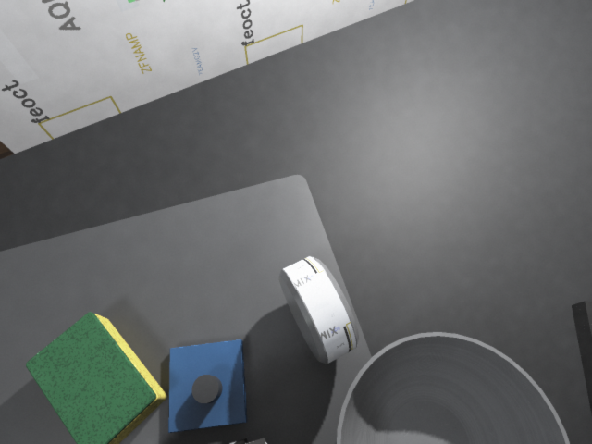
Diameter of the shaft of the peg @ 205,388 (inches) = 0.9 in
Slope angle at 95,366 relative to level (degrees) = 0°
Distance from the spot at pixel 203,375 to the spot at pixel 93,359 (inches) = 3.6 in
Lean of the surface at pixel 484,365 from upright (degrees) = 25°
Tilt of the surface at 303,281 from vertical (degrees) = 67°
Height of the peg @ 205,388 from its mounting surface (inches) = 0.7 in
